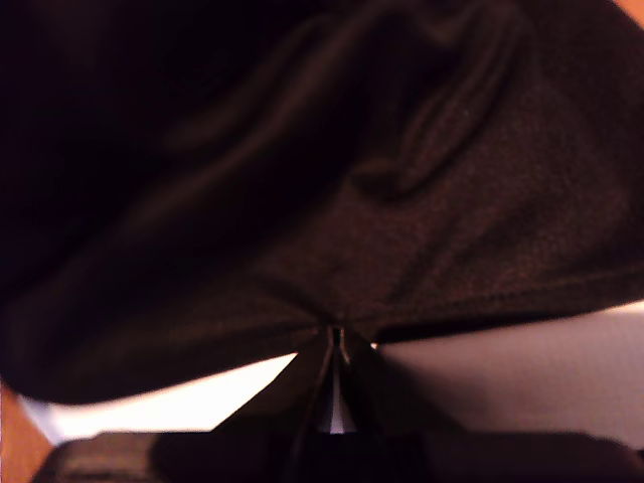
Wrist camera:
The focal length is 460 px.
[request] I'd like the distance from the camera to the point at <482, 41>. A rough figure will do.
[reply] 13 cm.
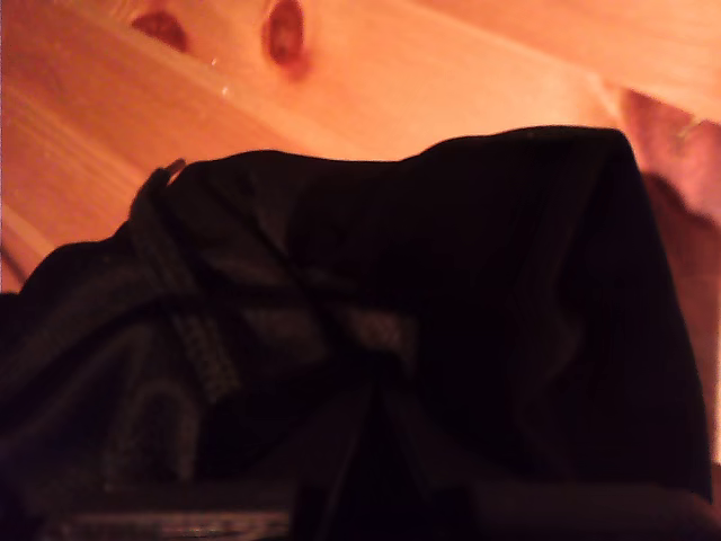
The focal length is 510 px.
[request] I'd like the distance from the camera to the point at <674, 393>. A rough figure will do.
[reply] 13 cm.
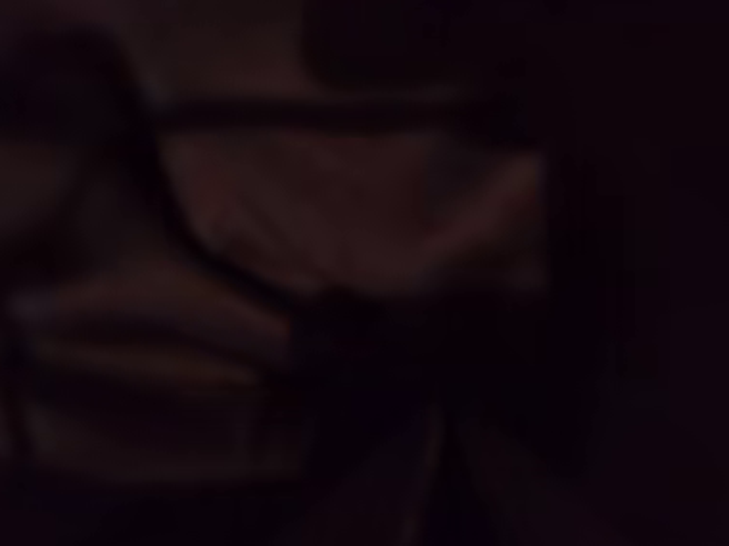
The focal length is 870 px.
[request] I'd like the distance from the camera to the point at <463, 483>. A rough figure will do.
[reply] 11 cm.
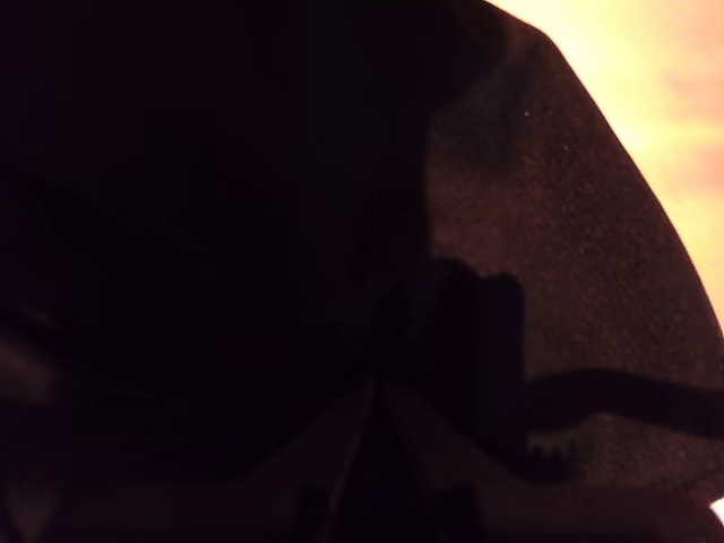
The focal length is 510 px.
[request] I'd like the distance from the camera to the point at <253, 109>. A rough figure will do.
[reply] 12 cm.
